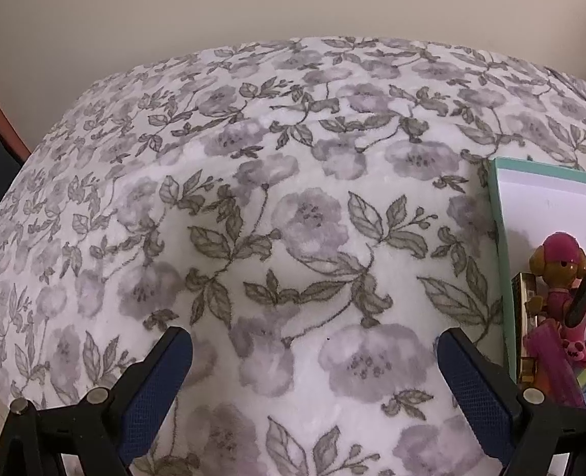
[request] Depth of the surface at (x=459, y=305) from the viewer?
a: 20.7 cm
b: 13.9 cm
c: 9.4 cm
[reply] a: 20.7 cm
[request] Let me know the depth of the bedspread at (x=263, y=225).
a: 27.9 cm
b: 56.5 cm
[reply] a: 27.9 cm
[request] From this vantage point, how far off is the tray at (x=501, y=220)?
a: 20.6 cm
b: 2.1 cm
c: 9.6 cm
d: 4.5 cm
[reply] a: 20.6 cm
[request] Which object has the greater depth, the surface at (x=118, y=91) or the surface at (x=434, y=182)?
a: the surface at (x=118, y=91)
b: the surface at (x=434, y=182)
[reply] a: the surface at (x=118, y=91)
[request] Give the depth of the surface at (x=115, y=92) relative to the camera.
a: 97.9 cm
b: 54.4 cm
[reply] b: 54.4 cm
